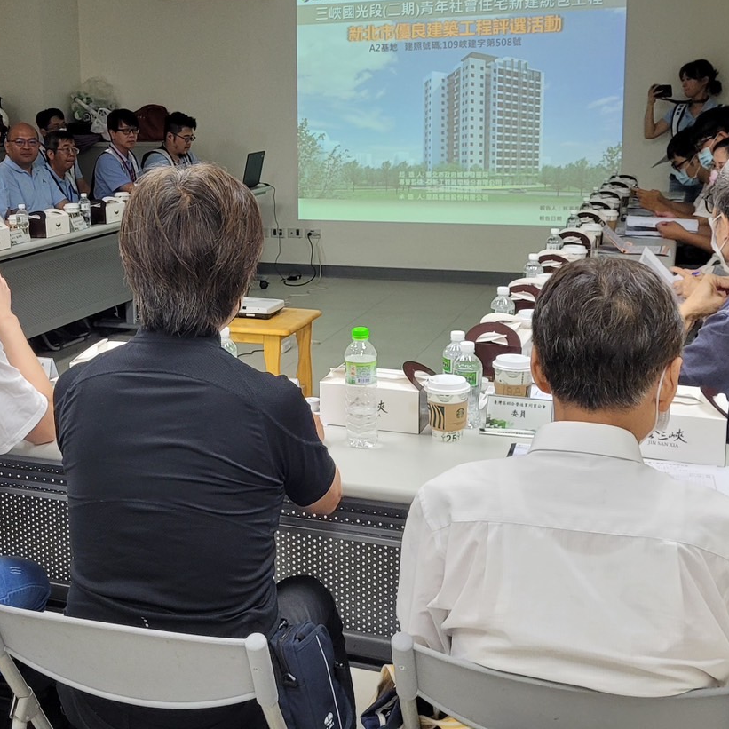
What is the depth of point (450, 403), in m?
2.129
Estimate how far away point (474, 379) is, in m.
2.275
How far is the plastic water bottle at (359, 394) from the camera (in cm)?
217.4
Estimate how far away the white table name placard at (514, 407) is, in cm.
215.8
